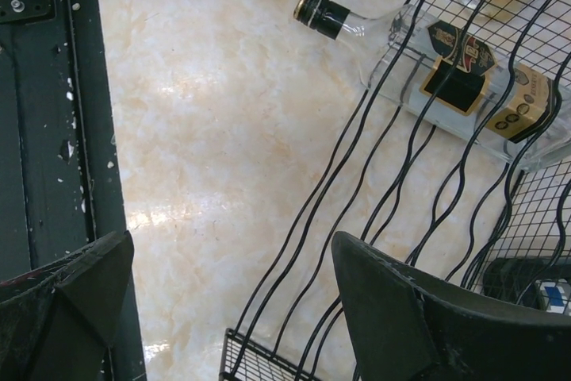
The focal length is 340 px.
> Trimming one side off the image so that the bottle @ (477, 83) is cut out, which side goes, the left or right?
right
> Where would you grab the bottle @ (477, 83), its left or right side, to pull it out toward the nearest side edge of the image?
right
